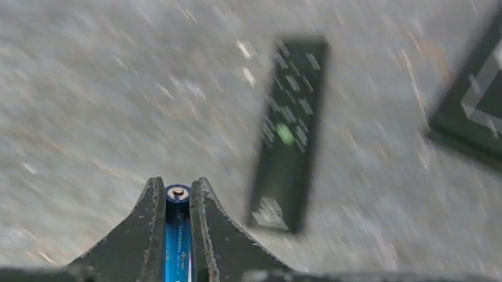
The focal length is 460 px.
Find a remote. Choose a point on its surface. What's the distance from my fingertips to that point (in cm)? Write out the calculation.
Where the fingertips would meet: pixel (179, 186), depth ≈ 15.0 cm
Remote: pixel (281, 183), depth ≈ 32.0 cm
Forward = object depth − fingertip depth = 32.0 − 15.0 = 17.0 cm
Right of the fingertips ≈ 6.9 cm
Down from the fingertips ≈ 1.7 cm
Distance = √(forward² + right² + down²) = √(17.0² + 6.9² + 1.7²) = 18.4 cm
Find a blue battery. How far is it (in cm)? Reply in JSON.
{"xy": [175, 196], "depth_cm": 12.7}
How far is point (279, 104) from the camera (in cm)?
33.9
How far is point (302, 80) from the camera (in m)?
0.338
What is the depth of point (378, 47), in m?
0.338
